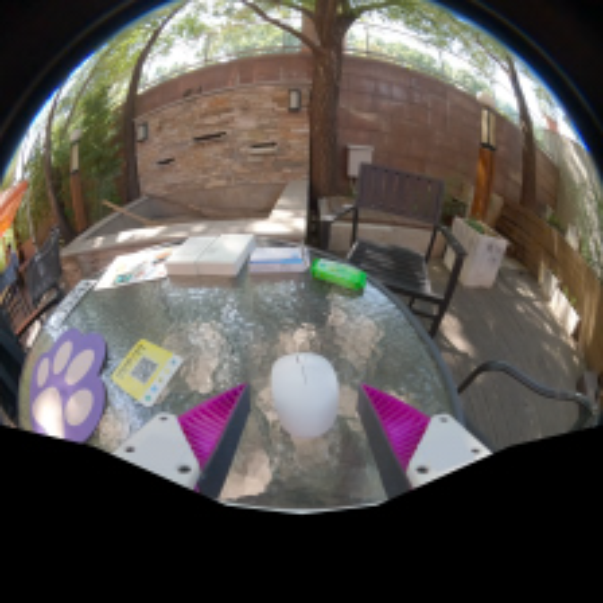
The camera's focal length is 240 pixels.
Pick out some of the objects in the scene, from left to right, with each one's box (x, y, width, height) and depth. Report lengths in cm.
- yellow QR code card: [110, 339, 73, 67], 23.8 cm
- white box: [164, 237, 54, 38], 39.6 cm
- white box: [197, 234, 59, 43], 41.1 cm
- white box: [248, 248, 62, 24], 41.1 cm
- white computer mouse: [272, 353, 67, 86], 19.9 cm
- green plastic package: [310, 258, 56, 33], 37.6 cm
- black metal chair: [326, 164, 140, 172], 107.6 cm
- white electrical box: [347, 145, 27, 33], 252.3 cm
- white planter box: [444, 218, 65, 70], 149.8 cm

